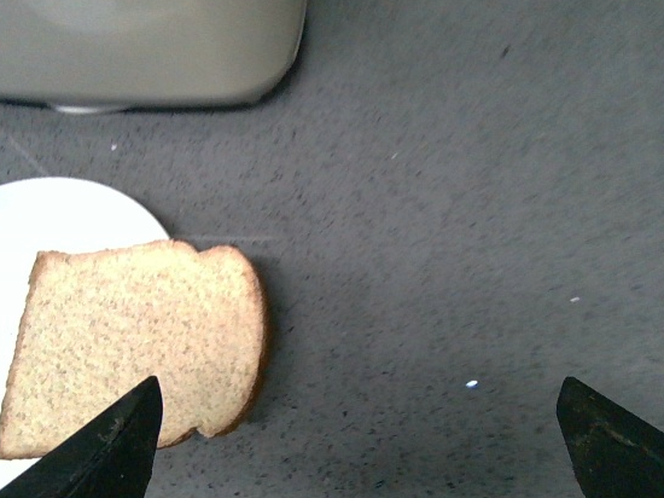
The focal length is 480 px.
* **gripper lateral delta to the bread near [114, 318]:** 0.110 meters to the left
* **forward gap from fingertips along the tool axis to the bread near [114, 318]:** 0.128 meters
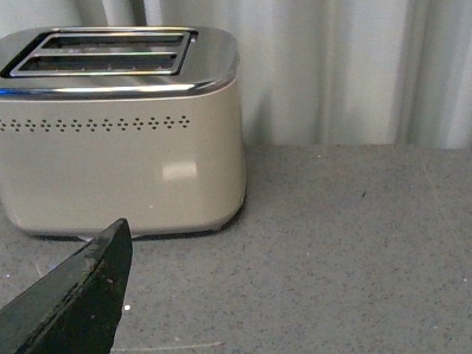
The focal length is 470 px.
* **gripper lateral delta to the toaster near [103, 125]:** 0.160 meters to the left
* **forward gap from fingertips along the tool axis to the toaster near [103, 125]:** 0.281 meters
